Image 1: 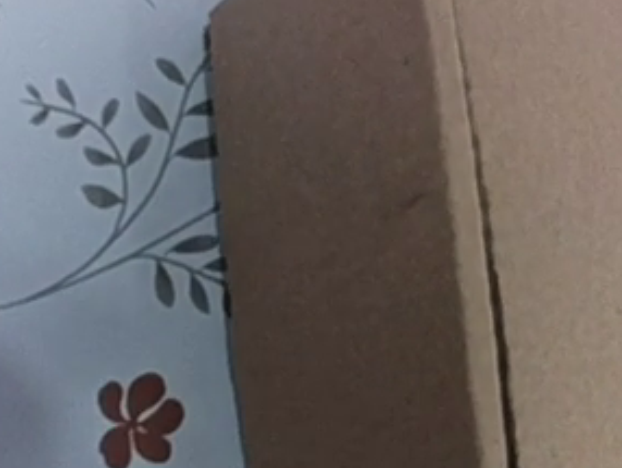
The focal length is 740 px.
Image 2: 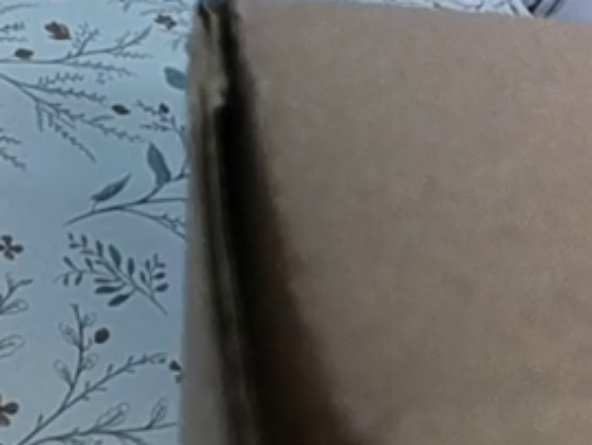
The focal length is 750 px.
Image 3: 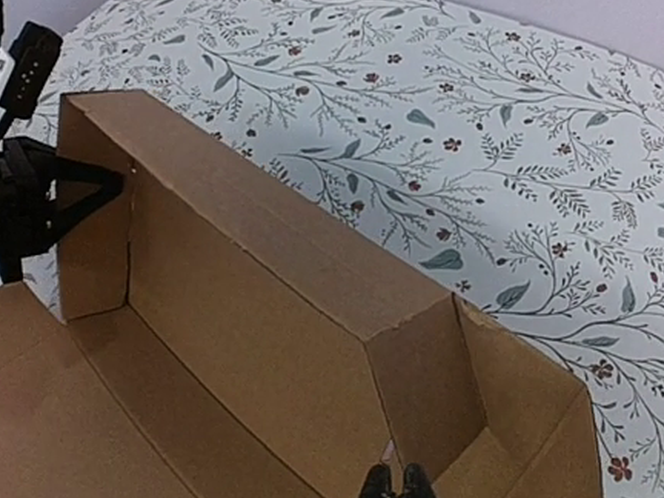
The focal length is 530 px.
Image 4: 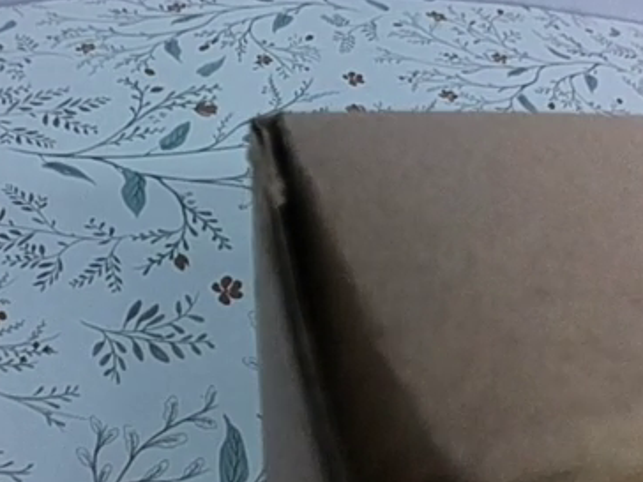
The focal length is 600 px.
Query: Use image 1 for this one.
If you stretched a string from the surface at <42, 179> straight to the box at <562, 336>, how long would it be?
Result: approx 87 mm
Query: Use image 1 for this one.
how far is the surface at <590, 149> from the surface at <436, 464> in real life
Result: Roughly 52 mm.
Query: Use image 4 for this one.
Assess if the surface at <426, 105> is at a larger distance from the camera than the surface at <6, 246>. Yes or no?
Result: yes
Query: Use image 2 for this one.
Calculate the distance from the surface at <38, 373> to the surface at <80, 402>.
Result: About 20 mm apart.
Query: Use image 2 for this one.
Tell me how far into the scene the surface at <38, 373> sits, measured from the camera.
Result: Roughly 281 mm from the viewpoint.
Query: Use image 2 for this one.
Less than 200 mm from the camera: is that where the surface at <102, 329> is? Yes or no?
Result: no
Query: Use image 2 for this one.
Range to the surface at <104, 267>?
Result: Approximately 329 mm.
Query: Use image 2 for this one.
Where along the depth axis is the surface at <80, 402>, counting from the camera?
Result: Looks like 285 mm.
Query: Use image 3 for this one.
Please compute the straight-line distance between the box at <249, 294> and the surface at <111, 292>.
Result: The distance is about 152 mm.
